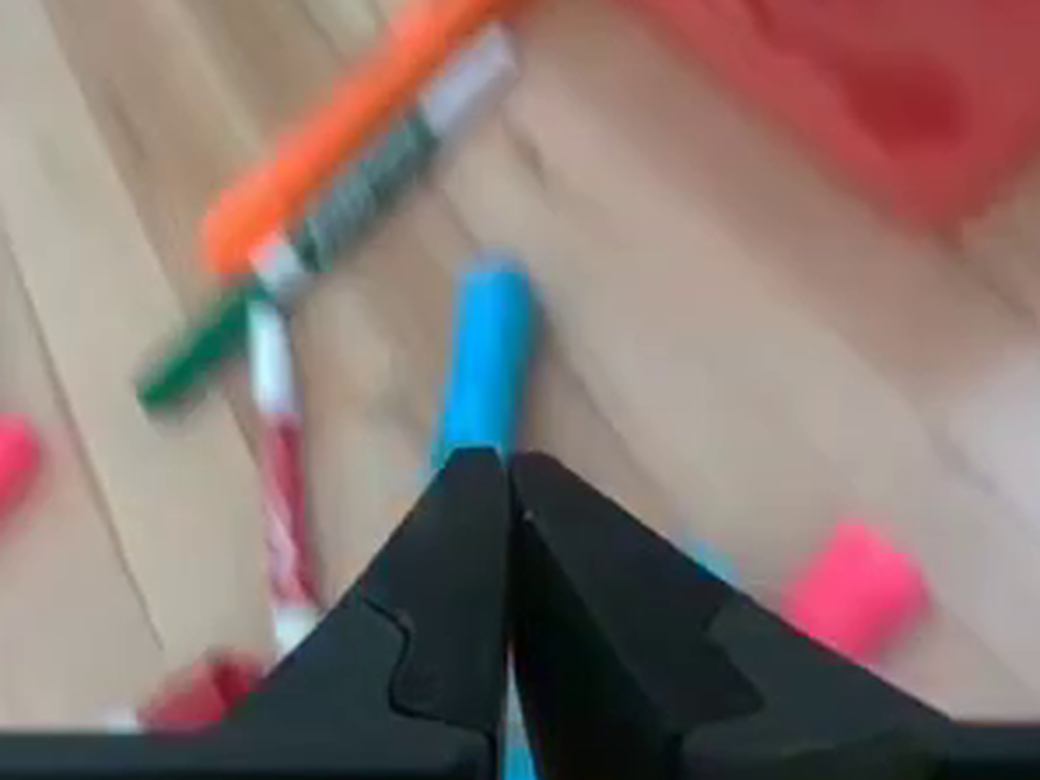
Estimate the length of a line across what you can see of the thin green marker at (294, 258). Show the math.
Physical size ≈ 13.6 cm
Edge pixels: (144, 407), (511, 46)
Apparent size = √((511 - 144)² + (407 - 46)²) = 515 px
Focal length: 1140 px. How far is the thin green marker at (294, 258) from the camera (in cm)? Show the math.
Depth = focal length · physical size / apparent size = 1140 · 13.6 / 515 = 30.1 cm
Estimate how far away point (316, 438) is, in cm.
28.3
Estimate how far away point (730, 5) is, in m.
0.274
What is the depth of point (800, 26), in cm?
26.3
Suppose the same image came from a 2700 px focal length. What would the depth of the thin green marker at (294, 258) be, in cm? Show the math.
Depth = focal length · physical size / apparent size = 2700 · 13.6 / 515 = 71.3 cm
